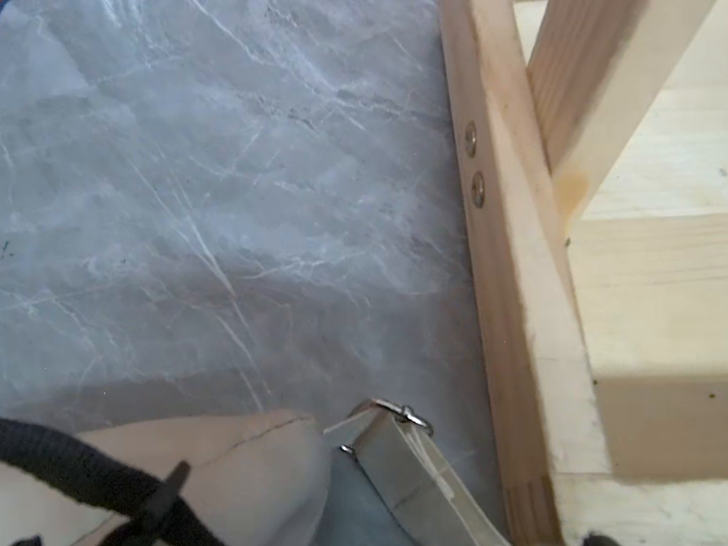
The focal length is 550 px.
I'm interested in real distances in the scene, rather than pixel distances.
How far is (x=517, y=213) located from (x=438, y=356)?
2.49 inches

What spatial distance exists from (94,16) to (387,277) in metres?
0.226

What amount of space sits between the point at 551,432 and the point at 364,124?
0.528 feet

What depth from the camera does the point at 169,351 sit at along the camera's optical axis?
210 millimetres

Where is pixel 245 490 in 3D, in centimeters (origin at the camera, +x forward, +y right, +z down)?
(13.4, -3.0, 5.0)

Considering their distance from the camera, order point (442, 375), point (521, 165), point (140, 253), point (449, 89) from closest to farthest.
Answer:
point (521, 165) → point (442, 375) → point (140, 253) → point (449, 89)

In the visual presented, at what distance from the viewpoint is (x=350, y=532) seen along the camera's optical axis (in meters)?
0.182

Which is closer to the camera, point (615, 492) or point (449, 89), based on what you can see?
point (615, 492)

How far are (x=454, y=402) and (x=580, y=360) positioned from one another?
0.195ft

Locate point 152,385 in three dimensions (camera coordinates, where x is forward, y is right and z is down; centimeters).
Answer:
(20.4, -8.2, 4.0)

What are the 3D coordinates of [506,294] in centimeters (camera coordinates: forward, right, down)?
(17.0, 4.2, 0.6)

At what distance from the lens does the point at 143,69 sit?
0.277 metres

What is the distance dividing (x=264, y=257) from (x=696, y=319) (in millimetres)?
162

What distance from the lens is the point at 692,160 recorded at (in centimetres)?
23.3

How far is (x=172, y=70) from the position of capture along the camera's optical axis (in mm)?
277

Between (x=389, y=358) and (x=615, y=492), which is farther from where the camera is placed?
(x=389, y=358)

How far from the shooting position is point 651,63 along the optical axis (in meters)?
0.134

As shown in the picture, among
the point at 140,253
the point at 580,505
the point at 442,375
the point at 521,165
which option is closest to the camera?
the point at 580,505

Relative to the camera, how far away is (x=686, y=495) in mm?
138

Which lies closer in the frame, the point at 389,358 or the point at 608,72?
the point at 608,72

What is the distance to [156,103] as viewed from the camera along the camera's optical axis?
267 millimetres

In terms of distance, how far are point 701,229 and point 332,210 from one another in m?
0.143

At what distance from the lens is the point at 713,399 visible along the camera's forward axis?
0.194 m
